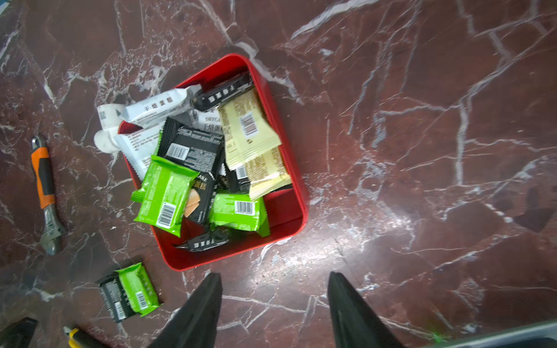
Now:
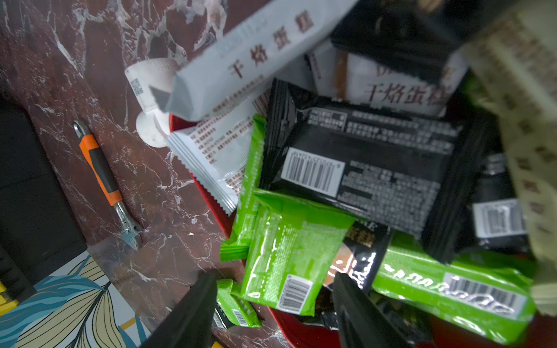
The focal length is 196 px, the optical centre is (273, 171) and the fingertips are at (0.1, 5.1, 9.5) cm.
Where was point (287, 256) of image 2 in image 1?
[163, 190]
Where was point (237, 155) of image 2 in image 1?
[150, 149]
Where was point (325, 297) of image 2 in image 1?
[188, 231]
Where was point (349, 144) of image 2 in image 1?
[191, 141]
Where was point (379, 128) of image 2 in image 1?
[201, 136]
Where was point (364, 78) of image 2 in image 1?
[202, 121]
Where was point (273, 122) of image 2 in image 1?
[166, 133]
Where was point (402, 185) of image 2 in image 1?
[205, 154]
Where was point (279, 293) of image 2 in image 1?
[158, 213]
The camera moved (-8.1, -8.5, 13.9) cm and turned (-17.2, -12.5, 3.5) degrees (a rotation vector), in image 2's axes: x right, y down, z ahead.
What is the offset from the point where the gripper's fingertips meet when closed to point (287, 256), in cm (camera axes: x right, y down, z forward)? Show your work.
In image 1: (163, 190)
Lens distortion: small
With the camera's turn undone = (163, 190) rotated by (17.2, 12.5, -3.5) degrees = (213, 136)
Shift in y = 136 − 256 = -120 px
Pixels from centre = 136 − 171 = -35 px
Depth = (focal length × move down − pixels from centre × move ahead) / shift = (196 × (-8.5) − (-35) × 13.9) / (-120) = (-1666 − (-486.5)) / (-120) = -1179.5 / (-120) = 9.8 cm
Right of the camera ≈ 0.7 cm
Down from the camera ≈ 4.0 cm
Offset = (right, down, depth) − fingertips = (0.7, 4.0, 9.8) − (0.1, 5.1, 9.5) = (0.6, -1.1, 0.3) cm
Would the fingertips close on that exact spot? maybe
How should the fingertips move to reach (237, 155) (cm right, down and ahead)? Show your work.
In image 1: (150, 149)
Lens distortion: small
With the camera's turn undone = (150, 149) rotated by (17.2, 12.5, -3.5) degrees = (194, 98)
Shift in y = 98 − 155 = -57 px
Pixels from centre = 98 − 171 = -73 px
Depth = (focal length × move down − pixels from centre × move ahead) / shift = (196 × (-8.5) − (-73) × 13.9) / (-57) = (-1666 − (-1014.7)) / (-57) = -651.3 / (-57) = 11.4 cm
Right of the camera = (x − centre x) × depth / focal length = (237 − 273) × 11.4 / 196 = -2.1 cm
Down from the camera = (y − centre y) × depth / focal length = (155 − 171) × 11.4 / 196 = -0.9 cm
Offset = (right, down, depth) − fingertips = (-2.1, -0.9, 11.4) − (0.1, 5.1, 9.5) = (-2.2, -6.0, 1.9) cm
Would the fingertips close on that exact spot? no
